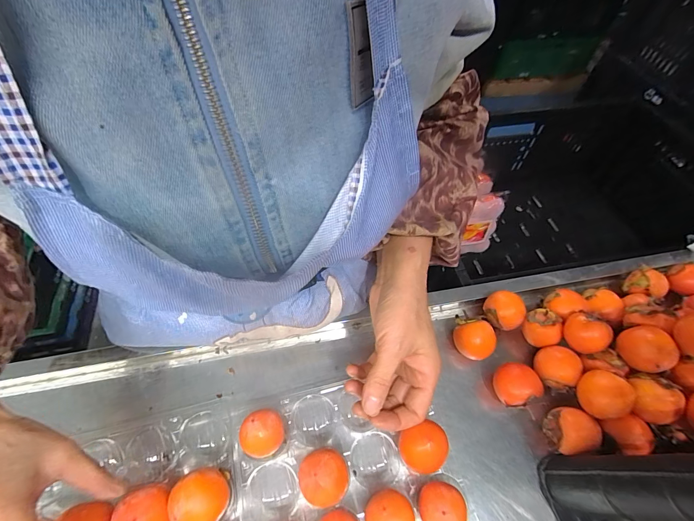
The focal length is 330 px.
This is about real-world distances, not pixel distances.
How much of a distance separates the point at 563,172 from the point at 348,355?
2.896 feet

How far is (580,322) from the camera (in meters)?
0.349

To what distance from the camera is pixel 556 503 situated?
310mm

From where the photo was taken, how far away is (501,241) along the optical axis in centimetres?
77.4

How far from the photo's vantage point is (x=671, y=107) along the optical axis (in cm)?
70.0

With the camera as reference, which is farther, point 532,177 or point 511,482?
point 532,177

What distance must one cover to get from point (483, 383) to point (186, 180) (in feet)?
1.177

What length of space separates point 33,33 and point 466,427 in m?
0.419

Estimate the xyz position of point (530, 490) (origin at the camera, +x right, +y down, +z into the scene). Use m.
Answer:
(0.174, 0.219, 0.317)

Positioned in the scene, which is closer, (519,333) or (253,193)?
(253,193)

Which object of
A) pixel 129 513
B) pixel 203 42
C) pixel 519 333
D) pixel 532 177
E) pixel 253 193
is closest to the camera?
pixel 203 42

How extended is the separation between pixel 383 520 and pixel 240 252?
23.9 cm

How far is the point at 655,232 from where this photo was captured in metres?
0.768

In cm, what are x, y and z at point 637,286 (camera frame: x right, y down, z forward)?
(35.0, 3.2, 40.2)

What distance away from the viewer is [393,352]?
24.9 centimetres

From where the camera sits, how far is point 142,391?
1.184 ft

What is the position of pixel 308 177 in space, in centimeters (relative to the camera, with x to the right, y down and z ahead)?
(-2.0, -4.5, 18.0)

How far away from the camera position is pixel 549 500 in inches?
12.28

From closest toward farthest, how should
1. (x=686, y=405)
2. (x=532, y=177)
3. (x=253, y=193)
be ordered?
1. (x=253, y=193)
2. (x=686, y=405)
3. (x=532, y=177)

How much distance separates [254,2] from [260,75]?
0.027m

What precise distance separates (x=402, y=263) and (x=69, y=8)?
234mm

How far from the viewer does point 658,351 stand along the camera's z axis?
311 mm

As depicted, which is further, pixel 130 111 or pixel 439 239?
pixel 439 239
